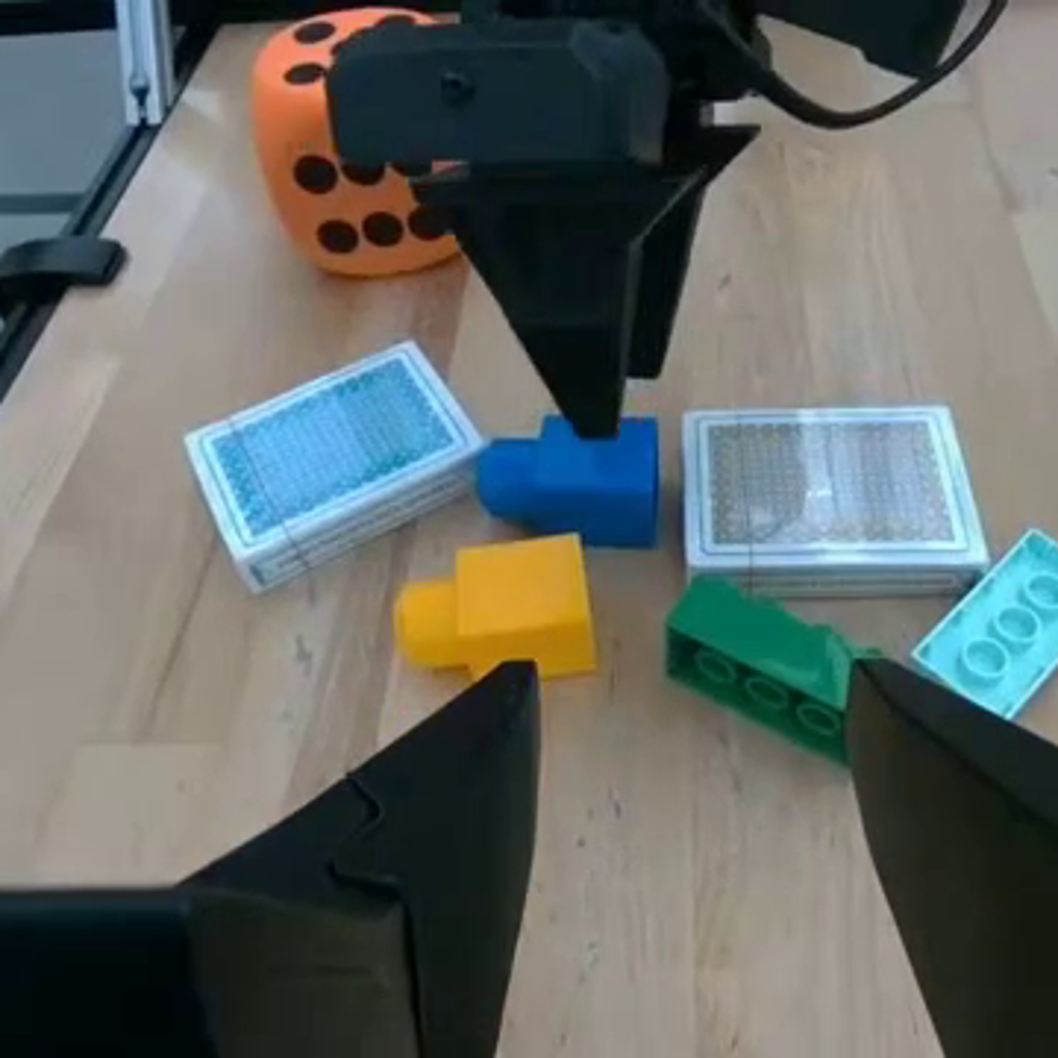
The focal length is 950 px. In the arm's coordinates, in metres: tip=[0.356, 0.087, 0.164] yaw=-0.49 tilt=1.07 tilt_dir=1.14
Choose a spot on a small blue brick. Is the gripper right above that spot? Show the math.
Small blue brick: at (559, 483)
Spot straight below the gripper: (711, 1033)
Offset right in the image: about -0.037 m
Offset up in the image: about 0.149 m
Image right, in the arm's axes = (cos(yaw), sin(yaw)) = (cos(-0.49), sin(-0.49)) = (0.882, -0.471)
Image up, in the arm's axes = (-sin(yaw), cos(yaw)) = (0.471, 0.882)
Move = offset right * image right + offset up * image up = -0.037 * (0.882, -0.471) + 0.149 * (0.471, 0.882) = (0.038, 0.149) m
Target = tip + move = (0.356, 0.087) + (0.038, 0.149) = (0.394, 0.236) m
Distance to move = sqrt(0.038^2 + 0.149^2) = 0.154 m
Lined up (within 0.02 m)? 0.154 >= 0.02, so no
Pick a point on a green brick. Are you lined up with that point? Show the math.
Green brick: at (762, 659)
Spot straight below the gripper: (711, 1033)
Offset right in the image: about 0.019 m
Offset up in the image: about 0.084 m
Image right, in the arm's axes = (cos(yaw), sin(yaw)) = (cos(-0.49), sin(-0.49)) = (0.882, -0.471)
Image up, in the arm's axes = (-sin(yaw), cos(yaw)) = (0.471, 0.882)
Move = offset right * image right + offset up * image up = 0.019 * (0.882, -0.471) + 0.084 * (0.471, 0.882) = (0.056, 0.065) m
Target = tip + move = (0.356, 0.087) + (0.056, 0.065) = (0.412, 0.152) m
Distance to move = sqrt(0.056^2 + 0.065^2) = 0.086 m
Lined up (within 0.02 m)? 0.086 >= 0.02, so no
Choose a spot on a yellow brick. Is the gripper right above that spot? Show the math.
Yellow brick: at (483, 618)
Spot straight below the gripper: (711, 1033)
Offset right in the image: about -0.058 m
Offset up in the image: about 0.100 m
Image right, in the arm's axes = (cos(yaw), sin(yaw)) = (cos(-0.49), sin(-0.49)) = (0.882, -0.471)
Image up, in the arm's axes = (-sin(yaw), cos(yaw)) = (0.471, 0.882)
Move = offset right * image right + offset up * image up = -0.058 * (0.882, -0.471) + 0.100 * (0.471, 0.882) = (-0.004, 0.116) m
Target = tip + move = (0.356, 0.087) + (-0.004, 0.116) = (0.352, 0.203) m
Distance to move = sqrt((-0.004)^2 + 0.116^2) = 0.116 m
Lined up (within 0.02 m)? 0.116 >= 0.02, so no
